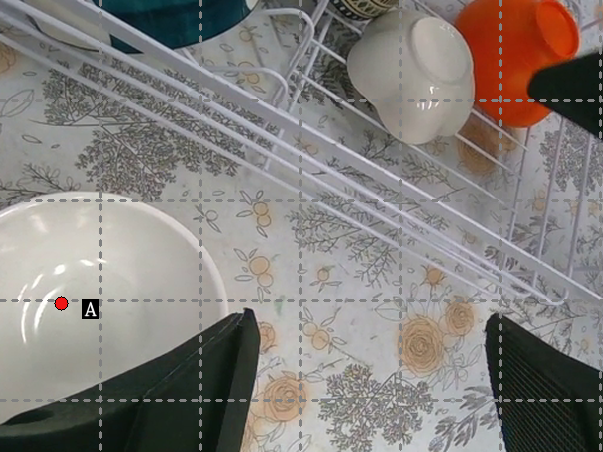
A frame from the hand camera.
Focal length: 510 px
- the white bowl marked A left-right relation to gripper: left
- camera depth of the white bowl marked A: 26.0 centimetres
